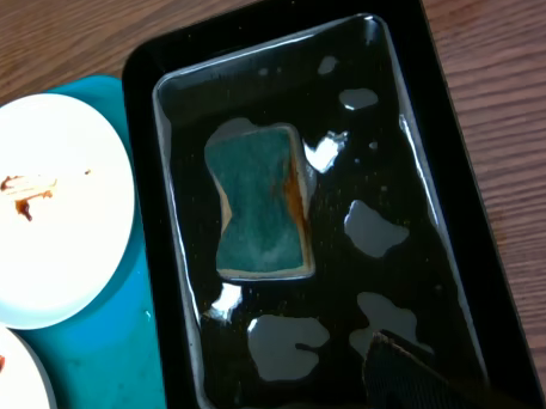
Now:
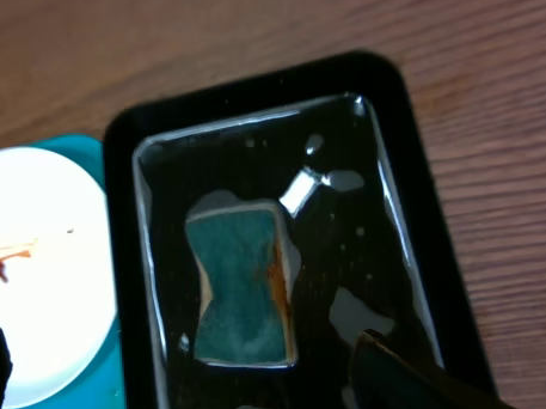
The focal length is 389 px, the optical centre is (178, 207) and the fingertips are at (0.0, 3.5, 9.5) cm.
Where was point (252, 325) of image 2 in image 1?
[270, 237]
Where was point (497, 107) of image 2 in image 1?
[517, 13]
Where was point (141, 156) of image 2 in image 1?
[160, 91]
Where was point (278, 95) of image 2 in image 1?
[293, 20]
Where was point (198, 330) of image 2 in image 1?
[220, 245]
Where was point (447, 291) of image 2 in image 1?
[462, 200]
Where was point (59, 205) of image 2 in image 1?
[79, 145]
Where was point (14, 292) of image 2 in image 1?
[40, 229]
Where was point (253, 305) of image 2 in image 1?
[271, 218]
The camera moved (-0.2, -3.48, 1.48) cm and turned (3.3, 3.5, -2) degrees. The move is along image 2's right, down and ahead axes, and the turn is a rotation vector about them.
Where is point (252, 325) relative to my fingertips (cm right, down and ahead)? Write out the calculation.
Match in image 1: (270, 237)
Lens distortion: small
With the camera's turn undone = (270, 237) rotated by (-3.3, -3.5, 2) degrees = (244, 262)
Parallax in y = 262 - 325 = -63 px
Pixels from centre = 262 - 207 = 55 px
Depth = (focal length * move down - pixels from centre * move ahead) / parallax = (389 * (-3.48) - 55 * 1.48) / (-63) = (-1353.72 - 81.4) / (-63) = -1435.12 / (-63) = 22.8 cm
Right of the camera = (x - centre x) * depth / focal length = (252 - 178) * 22.8 / 389 = 4.3 cm
Down from the camera = (y - centre y) * depth / focal length = (325 - 207) * 22.8 / 389 = 6.9 cm
Offset = (right, down, depth) - fingertips = (4.3, 6.9, 22.8) - (0.0, 3.5, 9.5) = (4.3, 3.4, 13.3) cm
Between the fingers? no
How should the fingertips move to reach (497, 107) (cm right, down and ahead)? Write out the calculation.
Match in image 1: (517, 13)
Lens distortion: small
With the camera's turn undone = (517, 13) rotated by (-3.3, -3.5, 2) degrees = (475, 59)
Parallax in y = 59 - 107 = -48 px
Pixels from centre = 59 - 207 = -148 px
Depth = (focal length * move down - pixels from centre * move ahead) / parallax = (389 * (-3.48) - (-148) * 1.48) / (-48) = (-1353.72 - (-219.04)) / (-48) = -1134.68 / (-48) = 23.6 cm
Right of the camera: about 19.7 cm
Down from the camera: about -6.2 cm
Offset = (right, down, depth) - fingertips = (19.7, -6.2, 23.6) - (0.0, 3.5, 9.5) = (19.7, -9.7, 14.1) cm
Between the fingers? no
